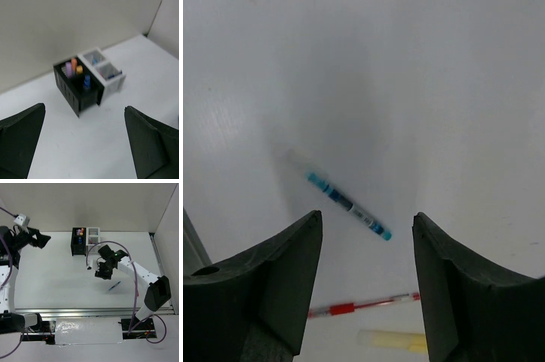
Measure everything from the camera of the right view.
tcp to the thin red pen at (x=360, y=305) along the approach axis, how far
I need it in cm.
3.7 centimeters
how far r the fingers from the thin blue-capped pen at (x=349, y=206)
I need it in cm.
14.6 centimeters
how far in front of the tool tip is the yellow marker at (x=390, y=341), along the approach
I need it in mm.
10 millimeters
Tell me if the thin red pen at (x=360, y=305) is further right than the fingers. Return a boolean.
false
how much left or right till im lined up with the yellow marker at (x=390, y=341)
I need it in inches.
0.9 inches to the right
